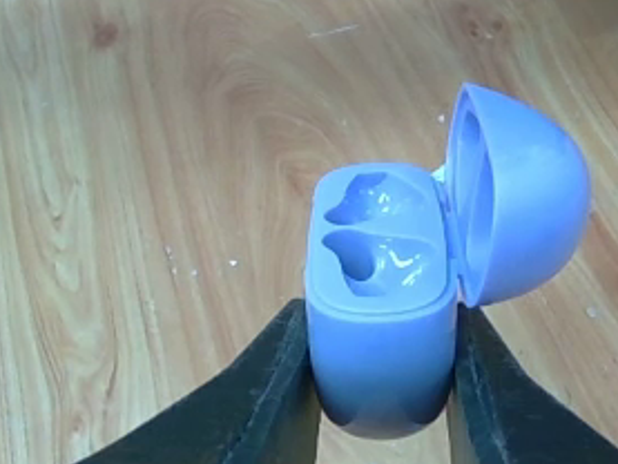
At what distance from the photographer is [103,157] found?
1.200 ft

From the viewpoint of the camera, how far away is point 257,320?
12.31 inches

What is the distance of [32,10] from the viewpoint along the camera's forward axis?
16.67 inches

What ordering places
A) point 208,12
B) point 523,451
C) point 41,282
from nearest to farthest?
point 523,451 < point 41,282 < point 208,12

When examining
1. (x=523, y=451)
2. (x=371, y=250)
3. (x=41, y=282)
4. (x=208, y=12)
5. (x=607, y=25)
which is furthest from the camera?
(x=208, y=12)

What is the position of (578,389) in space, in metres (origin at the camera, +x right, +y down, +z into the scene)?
(0.089, 0.052, 0.279)

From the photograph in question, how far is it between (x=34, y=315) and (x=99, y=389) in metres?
0.04

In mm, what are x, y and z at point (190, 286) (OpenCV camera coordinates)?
(-42, 20, 325)

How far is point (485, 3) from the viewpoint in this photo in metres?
0.38

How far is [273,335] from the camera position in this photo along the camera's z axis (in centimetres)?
13.0

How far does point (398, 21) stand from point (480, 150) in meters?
0.28

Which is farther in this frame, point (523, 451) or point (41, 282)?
point (41, 282)

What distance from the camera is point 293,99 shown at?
1.208 feet

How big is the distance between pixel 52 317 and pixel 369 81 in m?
0.16

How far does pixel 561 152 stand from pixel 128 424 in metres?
0.22

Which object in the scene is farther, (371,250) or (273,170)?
(273,170)

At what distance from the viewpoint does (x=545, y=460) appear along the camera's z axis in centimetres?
8.2

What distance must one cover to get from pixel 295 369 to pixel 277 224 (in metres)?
0.22

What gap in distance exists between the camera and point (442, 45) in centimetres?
37.3

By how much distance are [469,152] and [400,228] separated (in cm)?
1.5

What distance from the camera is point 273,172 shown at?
1.143 ft

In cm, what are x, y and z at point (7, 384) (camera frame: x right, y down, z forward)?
(-10.2, 5.2, 31.4)

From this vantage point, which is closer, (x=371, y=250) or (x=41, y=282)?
(x=371, y=250)
